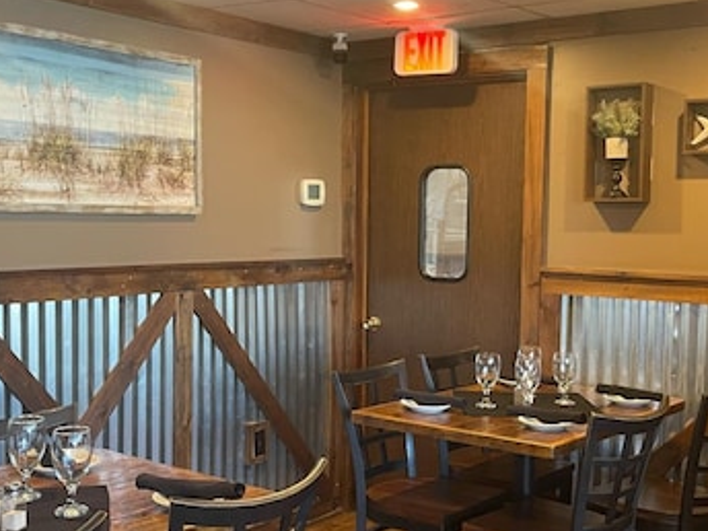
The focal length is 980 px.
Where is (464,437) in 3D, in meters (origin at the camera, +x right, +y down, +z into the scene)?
(0.40, 0.63, 3.57)

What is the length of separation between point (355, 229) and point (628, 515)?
2.39 metres

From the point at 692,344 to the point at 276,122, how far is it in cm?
227

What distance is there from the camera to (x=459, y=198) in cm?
501

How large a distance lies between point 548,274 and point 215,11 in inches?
77.7

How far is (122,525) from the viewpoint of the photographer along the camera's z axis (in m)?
2.47

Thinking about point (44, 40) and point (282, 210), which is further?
point (282, 210)

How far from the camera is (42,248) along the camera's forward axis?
12.8ft

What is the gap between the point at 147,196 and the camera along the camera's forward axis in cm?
431

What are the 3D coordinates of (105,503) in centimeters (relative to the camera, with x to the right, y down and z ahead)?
(-66, 63, 261)

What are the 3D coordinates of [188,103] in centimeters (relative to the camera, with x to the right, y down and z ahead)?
(-75, -73, 449)

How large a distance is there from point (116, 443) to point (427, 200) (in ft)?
6.57

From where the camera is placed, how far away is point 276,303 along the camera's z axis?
16.4ft

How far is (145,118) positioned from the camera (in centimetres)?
429

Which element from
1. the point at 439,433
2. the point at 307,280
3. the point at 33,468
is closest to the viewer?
the point at 33,468

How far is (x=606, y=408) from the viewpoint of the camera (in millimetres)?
3971

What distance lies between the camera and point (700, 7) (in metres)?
4.14

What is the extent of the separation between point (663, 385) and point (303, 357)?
1.86 meters

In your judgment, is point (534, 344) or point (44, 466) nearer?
point (44, 466)

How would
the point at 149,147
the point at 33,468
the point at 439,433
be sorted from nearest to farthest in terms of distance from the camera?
the point at 33,468, the point at 439,433, the point at 149,147

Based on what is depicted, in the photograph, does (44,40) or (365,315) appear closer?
(44,40)

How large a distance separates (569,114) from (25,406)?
270cm

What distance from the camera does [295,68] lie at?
5052 millimetres
